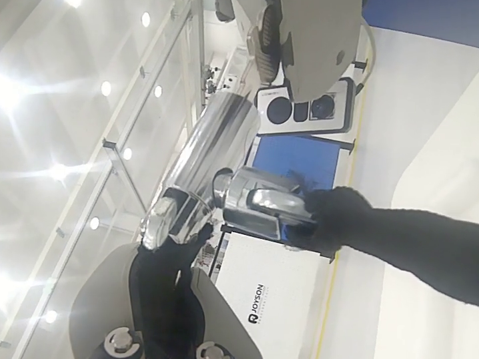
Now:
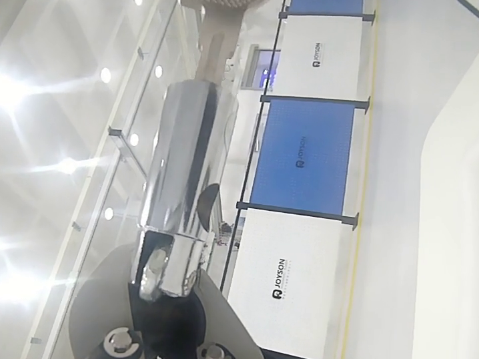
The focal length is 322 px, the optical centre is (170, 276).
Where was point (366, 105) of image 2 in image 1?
[351, 146]
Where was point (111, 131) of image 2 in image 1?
[106, 143]
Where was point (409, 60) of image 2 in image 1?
[393, 109]
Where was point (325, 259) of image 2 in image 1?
[302, 289]
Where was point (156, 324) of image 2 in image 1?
moved
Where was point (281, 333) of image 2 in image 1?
hidden
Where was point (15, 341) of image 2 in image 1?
out of view
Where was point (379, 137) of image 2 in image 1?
[361, 178]
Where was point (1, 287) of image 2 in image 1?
out of view
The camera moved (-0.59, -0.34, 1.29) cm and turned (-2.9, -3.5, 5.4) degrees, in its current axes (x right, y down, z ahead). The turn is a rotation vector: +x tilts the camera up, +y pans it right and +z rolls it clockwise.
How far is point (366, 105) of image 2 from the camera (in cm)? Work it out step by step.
Match in image 1: (351, 146)
Lens distortion: too large to triangulate
Depth by eye ≈ 324.4 cm
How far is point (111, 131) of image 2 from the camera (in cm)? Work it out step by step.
Match in image 1: (106, 143)
Lens distortion: small
Corrected for the turn = (106, 143) rotated by (2.9, 3.5, -5.4) degrees = (112, 131)
Disparity in x = 112 − 111 = 1 px, too small to triangulate
Depth by eye ≈ 425.6 cm
